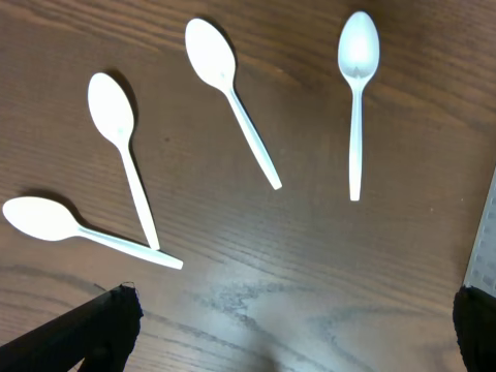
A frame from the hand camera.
required lateral move for the white spoon at (110, 107) - Left
